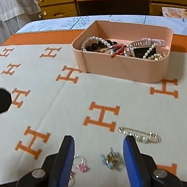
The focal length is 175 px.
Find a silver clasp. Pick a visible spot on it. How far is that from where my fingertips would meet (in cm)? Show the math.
Where the fingertips would meet: at (100, 143), depth ~ 12.9 cm
Silver clasp: at (140, 135), depth ~ 21.3 cm
Forward = object depth - fingertip depth = 21.3 - 12.9 = 8.4 cm
Right of the fingertips ~ 5.3 cm
Down from the fingertips ~ 1.5 cm
Total distance = sqrt(forward**2 + right**2 + down**2) = sqrt(8.4**2 + 5.3**2 + 1.5**2) = 10.0 cm
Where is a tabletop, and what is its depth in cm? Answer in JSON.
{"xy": [154, 115], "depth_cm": 23.3}
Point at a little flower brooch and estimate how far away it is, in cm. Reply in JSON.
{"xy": [111, 159], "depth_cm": 19.9}
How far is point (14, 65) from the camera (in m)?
0.393
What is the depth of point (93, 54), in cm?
28.1
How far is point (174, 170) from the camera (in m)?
0.174
